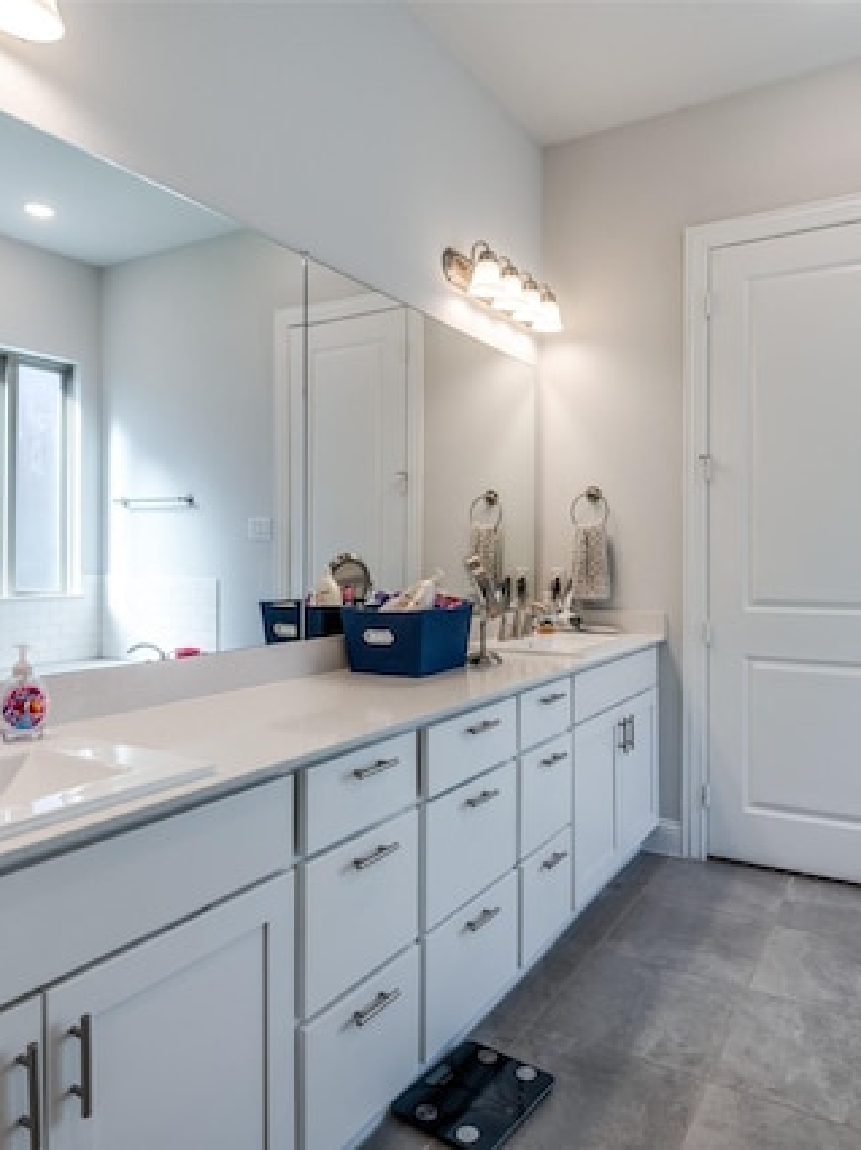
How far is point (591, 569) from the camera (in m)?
3.119
